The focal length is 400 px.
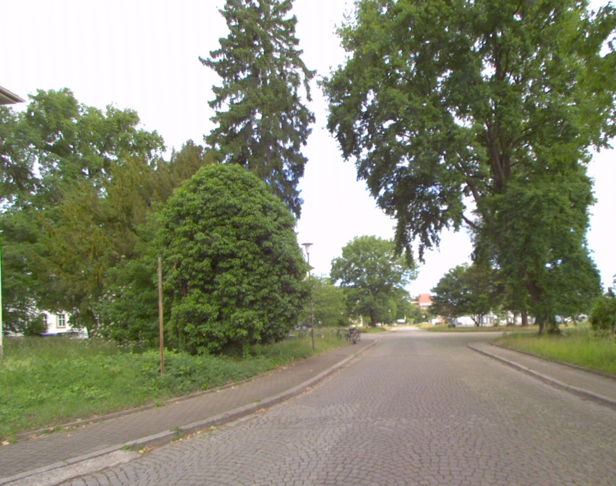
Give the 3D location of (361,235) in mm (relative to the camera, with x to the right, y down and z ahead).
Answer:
(10759, -1334, 78039)

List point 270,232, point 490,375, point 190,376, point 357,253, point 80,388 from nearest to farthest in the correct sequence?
point 80,388
point 190,376
point 490,375
point 270,232
point 357,253

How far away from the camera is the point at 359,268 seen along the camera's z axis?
228 feet

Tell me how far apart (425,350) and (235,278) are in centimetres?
1212

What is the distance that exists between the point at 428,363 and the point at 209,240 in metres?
8.84

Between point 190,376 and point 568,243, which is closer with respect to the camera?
point 190,376

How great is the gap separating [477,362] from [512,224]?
361 inches

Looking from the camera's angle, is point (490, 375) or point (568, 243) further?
point (568, 243)

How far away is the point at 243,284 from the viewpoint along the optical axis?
13107 millimetres

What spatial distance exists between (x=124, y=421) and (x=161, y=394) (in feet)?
4.32

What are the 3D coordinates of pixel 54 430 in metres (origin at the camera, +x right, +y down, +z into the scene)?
(-3.81, 2.87, 6.27)

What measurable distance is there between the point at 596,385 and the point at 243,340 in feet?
33.3

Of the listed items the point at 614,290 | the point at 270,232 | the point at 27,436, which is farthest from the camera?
the point at 614,290

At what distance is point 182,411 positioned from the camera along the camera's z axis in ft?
25.4

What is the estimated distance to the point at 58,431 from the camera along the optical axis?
20.6 ft

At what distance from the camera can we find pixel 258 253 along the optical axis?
1315 cm

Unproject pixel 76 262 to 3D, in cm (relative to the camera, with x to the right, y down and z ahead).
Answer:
(-1076, 115, 2107)

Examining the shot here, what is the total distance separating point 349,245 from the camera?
77.4m

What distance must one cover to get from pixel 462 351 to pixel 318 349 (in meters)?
7.71

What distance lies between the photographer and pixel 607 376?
27.7ft

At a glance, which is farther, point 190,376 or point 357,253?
point 357,253

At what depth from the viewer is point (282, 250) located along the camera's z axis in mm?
13331

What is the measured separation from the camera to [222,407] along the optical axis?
8.01 meters
